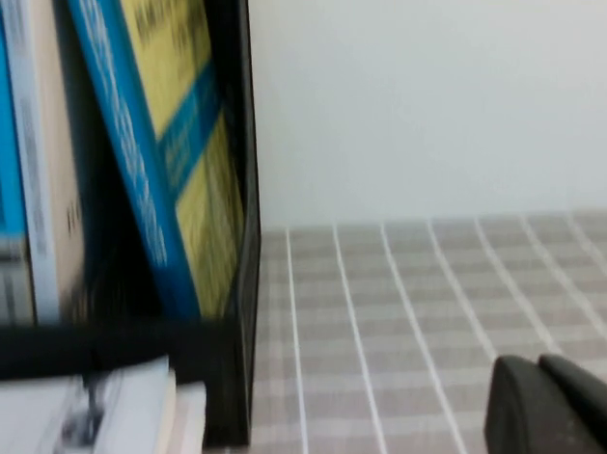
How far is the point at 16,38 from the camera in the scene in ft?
0.96

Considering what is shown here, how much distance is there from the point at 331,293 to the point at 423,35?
0.818 feet

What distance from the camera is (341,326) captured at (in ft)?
1.55

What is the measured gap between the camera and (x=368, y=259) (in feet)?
1.84

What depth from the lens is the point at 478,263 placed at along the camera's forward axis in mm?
550

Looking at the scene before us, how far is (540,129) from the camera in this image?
588 millimetres

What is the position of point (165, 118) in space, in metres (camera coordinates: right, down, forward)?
(-0.087, -0.069, 0.368)

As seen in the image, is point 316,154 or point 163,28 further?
point 316,154

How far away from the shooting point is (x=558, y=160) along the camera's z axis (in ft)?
1.98

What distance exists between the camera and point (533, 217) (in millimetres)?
621

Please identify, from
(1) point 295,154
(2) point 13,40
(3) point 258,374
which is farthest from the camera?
(1) point 295,154

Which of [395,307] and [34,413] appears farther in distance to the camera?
[395,307]

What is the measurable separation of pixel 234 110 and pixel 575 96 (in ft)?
1.09

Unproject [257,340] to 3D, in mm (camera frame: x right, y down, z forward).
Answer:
(-37, 90, 456)

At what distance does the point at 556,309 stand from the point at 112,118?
0.38m

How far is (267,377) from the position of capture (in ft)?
1.38

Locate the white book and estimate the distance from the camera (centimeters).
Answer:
[92,413], 30.5 centimeters

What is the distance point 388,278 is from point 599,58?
0.954ft
